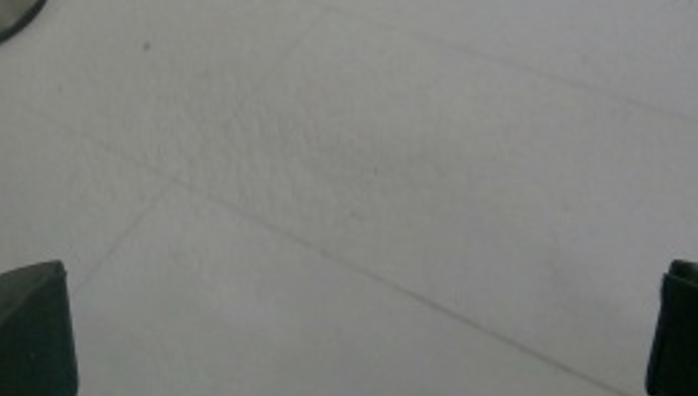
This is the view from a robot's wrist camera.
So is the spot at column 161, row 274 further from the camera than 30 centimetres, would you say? Nope.
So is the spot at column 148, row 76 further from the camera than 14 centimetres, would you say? Yep.
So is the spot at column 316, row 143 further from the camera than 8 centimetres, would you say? Yep.
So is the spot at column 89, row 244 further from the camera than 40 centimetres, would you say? Nope.
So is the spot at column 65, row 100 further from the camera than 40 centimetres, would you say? Nope.
